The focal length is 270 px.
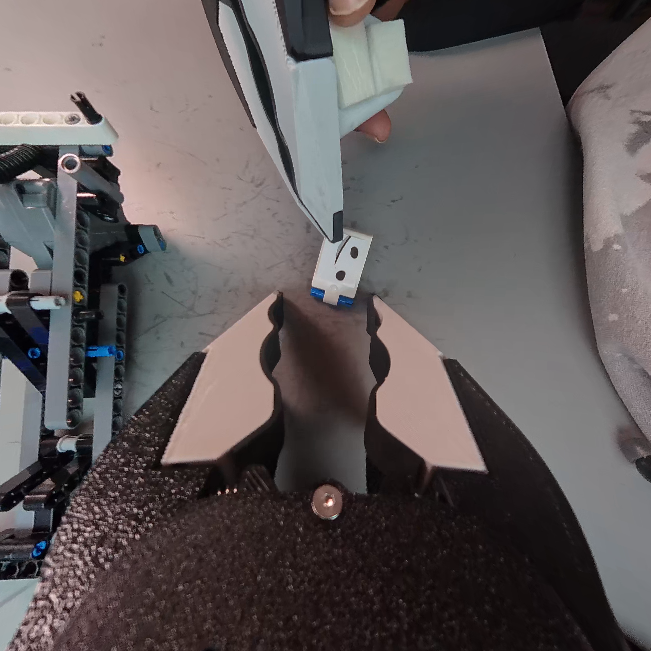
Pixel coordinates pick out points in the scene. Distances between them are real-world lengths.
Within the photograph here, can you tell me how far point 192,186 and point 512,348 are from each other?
0.692 ft

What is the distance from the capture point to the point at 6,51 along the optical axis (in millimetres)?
190

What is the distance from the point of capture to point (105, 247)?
0.137 m

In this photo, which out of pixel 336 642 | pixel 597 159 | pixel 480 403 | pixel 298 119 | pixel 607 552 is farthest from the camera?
pixel 597 159

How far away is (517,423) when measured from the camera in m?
0.141

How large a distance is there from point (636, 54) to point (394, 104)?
0.136 metres

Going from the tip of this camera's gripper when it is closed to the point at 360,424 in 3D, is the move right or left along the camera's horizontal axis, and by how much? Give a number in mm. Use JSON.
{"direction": "right", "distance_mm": 18}

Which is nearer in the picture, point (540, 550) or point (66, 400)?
point (540, 550)

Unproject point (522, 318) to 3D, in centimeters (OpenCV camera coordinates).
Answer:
(11.1, -0.4, 15.4)

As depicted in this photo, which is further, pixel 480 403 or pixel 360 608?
pixel 480 403

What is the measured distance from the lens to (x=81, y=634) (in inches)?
1.48

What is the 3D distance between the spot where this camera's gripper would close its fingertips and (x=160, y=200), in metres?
0.120

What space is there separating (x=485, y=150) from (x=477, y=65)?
0.236 ft

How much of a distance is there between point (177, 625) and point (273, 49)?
142mm

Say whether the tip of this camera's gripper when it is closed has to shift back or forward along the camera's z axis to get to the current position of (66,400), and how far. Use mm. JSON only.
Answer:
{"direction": "back", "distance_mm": 49}

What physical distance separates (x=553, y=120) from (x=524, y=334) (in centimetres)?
15.3

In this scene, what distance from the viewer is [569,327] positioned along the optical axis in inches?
6.02

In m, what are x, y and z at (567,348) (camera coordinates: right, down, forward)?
(0.133, 0.012, 0.150)

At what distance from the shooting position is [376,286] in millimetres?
157

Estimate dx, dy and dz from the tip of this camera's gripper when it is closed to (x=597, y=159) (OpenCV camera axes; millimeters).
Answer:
(157, -81, 5)

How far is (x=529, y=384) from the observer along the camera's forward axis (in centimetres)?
14.6

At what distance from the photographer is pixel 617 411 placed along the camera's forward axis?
14.3 centimetres

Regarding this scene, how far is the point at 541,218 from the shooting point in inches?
6.60

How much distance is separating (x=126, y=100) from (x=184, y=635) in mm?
268

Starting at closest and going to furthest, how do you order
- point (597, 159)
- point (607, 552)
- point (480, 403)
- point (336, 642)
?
point (336, 642) < point (480, 403) < point (607, 552) < point (597, 159)

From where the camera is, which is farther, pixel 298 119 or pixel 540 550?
pixel 298 119

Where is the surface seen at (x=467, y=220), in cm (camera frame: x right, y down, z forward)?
(8.7, -6.4, 16.7)
